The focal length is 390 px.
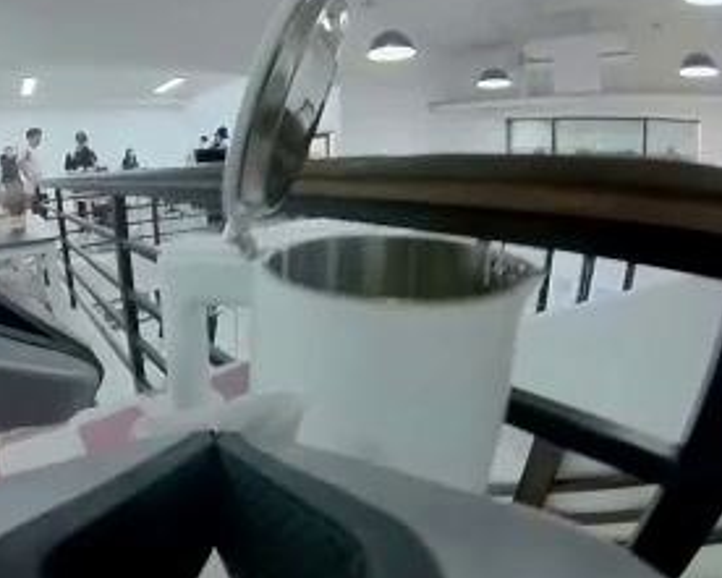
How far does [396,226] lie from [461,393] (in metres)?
0.294

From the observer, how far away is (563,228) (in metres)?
0.329

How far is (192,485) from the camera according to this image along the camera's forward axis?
0.291 ft

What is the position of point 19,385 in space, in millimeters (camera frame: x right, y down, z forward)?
(-101, 34, 90)

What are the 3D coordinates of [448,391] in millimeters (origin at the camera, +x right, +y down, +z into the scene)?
(36, 41, 165)

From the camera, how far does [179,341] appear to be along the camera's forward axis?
21.3 cm

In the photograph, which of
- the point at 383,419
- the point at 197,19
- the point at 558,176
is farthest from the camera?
the point at 197,19

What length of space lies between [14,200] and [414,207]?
7.224 feet

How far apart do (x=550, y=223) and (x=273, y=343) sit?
0.263 metres

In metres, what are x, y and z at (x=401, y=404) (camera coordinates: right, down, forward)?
(0.017, 0.046, 0.163)

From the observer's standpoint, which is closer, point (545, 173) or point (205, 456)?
point (205, 456)

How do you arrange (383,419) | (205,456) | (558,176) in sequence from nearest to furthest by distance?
(205,456) → (383,419) → (558,176)

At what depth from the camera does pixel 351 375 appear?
16.1 centimetres

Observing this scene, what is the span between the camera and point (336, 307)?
0.508ft

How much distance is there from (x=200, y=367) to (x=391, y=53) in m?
4.472

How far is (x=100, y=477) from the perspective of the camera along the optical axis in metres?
0.071

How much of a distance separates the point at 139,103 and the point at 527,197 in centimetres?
535.1

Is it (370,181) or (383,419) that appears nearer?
(383,419)

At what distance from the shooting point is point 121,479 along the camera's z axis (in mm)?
72

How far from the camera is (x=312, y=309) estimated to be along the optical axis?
0.159 meters

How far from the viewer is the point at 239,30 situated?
3846mm

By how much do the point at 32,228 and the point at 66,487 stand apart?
2.149m

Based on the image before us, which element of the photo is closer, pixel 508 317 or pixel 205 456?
pixel 205 456
